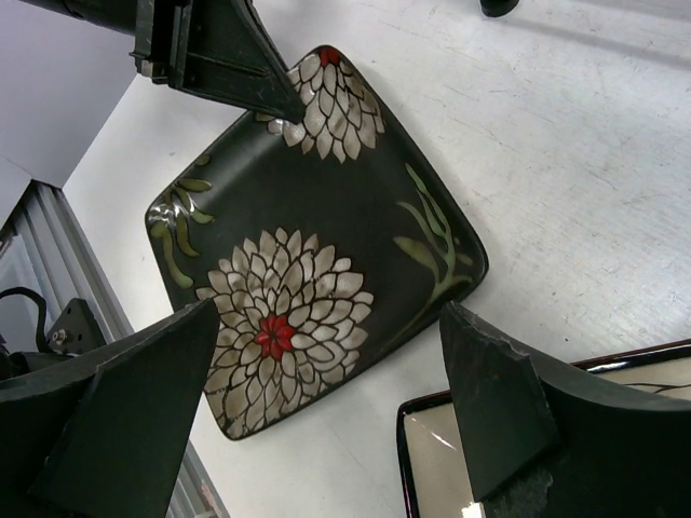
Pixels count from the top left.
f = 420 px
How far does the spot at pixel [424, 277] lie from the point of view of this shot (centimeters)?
23.3 centimeters.
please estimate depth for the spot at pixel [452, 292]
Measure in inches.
8.7 inches.
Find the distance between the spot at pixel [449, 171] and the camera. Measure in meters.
0.254 meters.
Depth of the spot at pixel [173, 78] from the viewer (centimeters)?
26.7 centimeters.
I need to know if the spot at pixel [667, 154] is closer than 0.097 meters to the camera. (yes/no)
No.
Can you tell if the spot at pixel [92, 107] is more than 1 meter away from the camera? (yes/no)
No.
